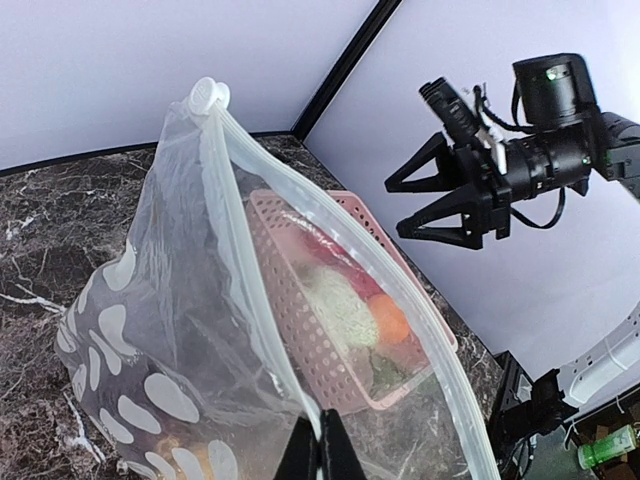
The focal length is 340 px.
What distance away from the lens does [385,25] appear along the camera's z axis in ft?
2.118

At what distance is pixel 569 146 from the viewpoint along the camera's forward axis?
0.245 meters

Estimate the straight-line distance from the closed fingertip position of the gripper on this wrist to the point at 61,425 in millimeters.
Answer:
269

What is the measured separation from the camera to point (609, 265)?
0.501 metres

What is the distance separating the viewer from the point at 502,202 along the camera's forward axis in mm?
249

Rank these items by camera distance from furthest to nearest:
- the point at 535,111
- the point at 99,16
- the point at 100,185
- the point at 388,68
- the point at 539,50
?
the point at 388,68
the point at 539,50
the point at 100,185
the point at 99,16
the point at 535,111

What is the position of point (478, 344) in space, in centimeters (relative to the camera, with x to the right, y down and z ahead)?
(33.9, 20.9, 61.9)

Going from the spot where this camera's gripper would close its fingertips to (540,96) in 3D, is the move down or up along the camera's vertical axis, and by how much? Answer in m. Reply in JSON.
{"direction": "up", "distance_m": 0.180}

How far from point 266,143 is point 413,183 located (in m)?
0.415

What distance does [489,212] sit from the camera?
25.6 centimetres

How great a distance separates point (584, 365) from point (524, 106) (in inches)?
15.58

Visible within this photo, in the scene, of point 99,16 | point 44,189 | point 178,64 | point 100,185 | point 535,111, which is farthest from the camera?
point 178,64

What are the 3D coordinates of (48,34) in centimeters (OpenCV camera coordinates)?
(-29.8, -23.5, 25.9)

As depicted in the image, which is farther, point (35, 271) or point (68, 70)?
point (68, 70)

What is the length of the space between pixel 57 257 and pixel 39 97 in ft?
0.682

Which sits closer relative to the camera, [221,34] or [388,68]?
[221,34]

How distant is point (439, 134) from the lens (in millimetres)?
309

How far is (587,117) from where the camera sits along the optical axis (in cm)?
22.5

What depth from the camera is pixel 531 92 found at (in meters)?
0.238

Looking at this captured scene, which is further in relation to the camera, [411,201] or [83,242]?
[411,201]

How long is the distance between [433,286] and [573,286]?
307mm

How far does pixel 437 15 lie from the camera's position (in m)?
0.573

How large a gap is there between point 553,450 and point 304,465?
2.640 feet

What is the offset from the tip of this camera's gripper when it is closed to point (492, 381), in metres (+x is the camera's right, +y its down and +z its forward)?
(0.351, 0.219, 0.475)

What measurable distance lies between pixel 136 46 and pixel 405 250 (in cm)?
66.6

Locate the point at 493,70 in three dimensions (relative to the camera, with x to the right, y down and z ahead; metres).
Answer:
(0.355, -0.333, 0.547)

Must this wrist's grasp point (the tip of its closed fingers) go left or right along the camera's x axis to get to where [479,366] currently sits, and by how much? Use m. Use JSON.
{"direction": "right", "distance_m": 0.320}
